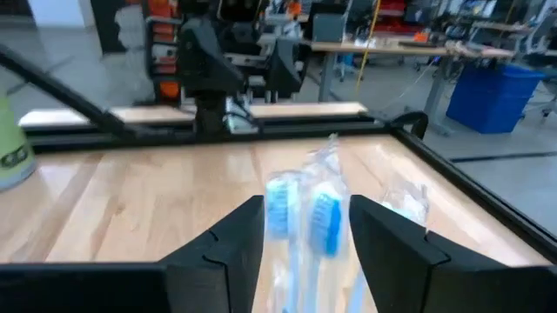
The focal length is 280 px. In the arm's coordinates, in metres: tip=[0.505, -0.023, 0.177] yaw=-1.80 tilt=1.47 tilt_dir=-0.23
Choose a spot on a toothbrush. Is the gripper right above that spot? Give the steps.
Toothbrush: at (324, 238)
Spot straight below the gripper: below the image
Offset right in the image ≈ 0.009 m
Offset up in the image ≈ 0.004 m
Image right, in the arm's axes = (cos(yaw), sin(yaw)) = (cos(-1.80), sin(-1.80)) = (-0.227, -0.974)
Image up, in the arm's axes = (-sin(yaw), cos(yaw)) = (0.974, -0.227)
Move = offset right * image right + offset up * image up = 0.009 * (-0.227, -0.974) + 0.004 * (0.974, -0.227) = (0.002, -0.010) m
Goal = tip + move = (0.505, -0.023) + (0.002, -0.010) = (0.507, -0.033) m
Length of the move = sqrt(0.002^2 + (-0.010)^2) = 0.010 m
Lined up (within 0.02 m)? 0.010 < 0.02, so yes
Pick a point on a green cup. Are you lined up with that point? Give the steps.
Green cup: at (18, 164)
Spot straight below the gripper: below the image
Offset right in the image ≈ -0.354 m
Offset up in the image ≈ 0.233 m
Image right, in the arm's axes = (cos(yaw), sin(yaw)) = (cos(-1.80), sin(-1.80)) = (-0.227, -0.974)
Image up, in the arm's axes = (-sin(yaw), cos(yaw)) = (0.974, -0.227)
Move = offset right * image right + offset up * image up = -0.354 * (-0.227, -0.974) + 0.233 * (0.974, -0.227) = (0.307, 0.292) m
Goal = tip + move = (0.505, -0.023) + (0.307, 0.292) = (0.812, 0.269) m
Length of the move = sqrt(0.307^2 + 0.292^2) = 0.424 m
Lined up (within 0.02 m)? 0.424 >= 0.02, so no
